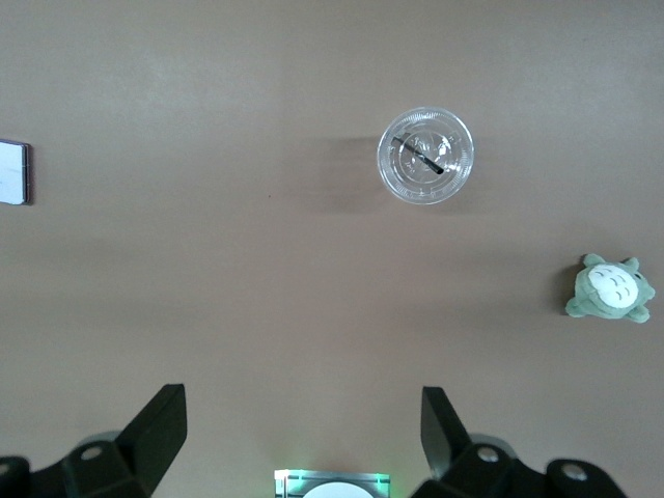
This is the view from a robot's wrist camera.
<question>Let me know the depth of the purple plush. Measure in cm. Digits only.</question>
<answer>no purple plush visible</answer>
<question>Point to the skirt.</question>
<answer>skirt not visible</answer>
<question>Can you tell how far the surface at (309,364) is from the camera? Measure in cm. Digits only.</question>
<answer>62.8</answer>
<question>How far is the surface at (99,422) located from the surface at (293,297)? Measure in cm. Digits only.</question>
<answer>40.4</answer>
